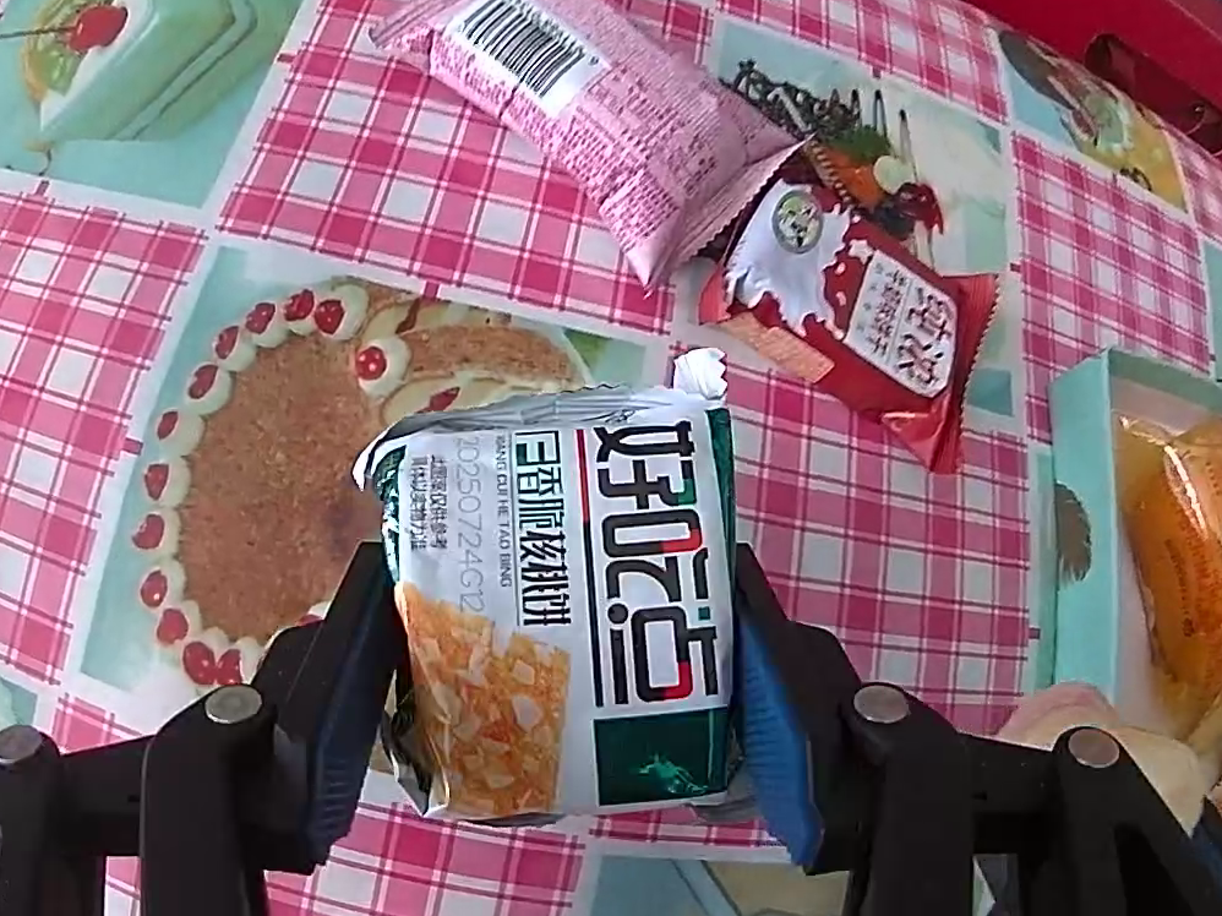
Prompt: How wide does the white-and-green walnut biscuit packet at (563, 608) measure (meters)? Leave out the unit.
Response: 0.044

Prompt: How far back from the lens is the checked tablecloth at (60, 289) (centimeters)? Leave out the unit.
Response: 17.2

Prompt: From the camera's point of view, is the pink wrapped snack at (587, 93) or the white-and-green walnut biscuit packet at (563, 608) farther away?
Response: pink wrapped snack

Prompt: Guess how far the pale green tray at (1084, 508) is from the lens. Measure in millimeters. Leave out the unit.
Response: 178

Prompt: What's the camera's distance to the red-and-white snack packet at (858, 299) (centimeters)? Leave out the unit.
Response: 18.1

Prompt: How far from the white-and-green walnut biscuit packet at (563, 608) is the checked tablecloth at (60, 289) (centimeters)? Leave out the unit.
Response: 16.3

